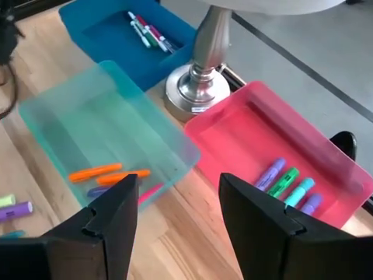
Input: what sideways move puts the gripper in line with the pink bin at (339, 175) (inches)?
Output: right by 11.6 in
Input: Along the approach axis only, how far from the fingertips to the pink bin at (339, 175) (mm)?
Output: 277 mm
